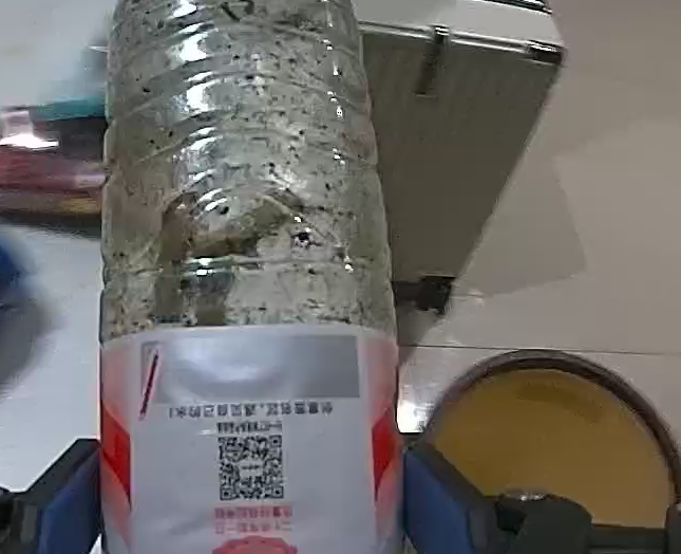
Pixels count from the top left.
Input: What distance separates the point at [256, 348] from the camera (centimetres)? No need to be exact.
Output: 13 centimetres.
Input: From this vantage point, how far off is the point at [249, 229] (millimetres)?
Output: 135 millimetres.
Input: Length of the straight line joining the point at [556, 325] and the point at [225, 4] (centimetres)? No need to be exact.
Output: 128 centimetres.
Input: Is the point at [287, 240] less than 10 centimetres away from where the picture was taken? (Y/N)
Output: N.
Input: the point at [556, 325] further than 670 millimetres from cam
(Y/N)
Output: Y.
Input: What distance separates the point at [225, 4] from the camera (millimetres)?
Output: 153 millimetres.
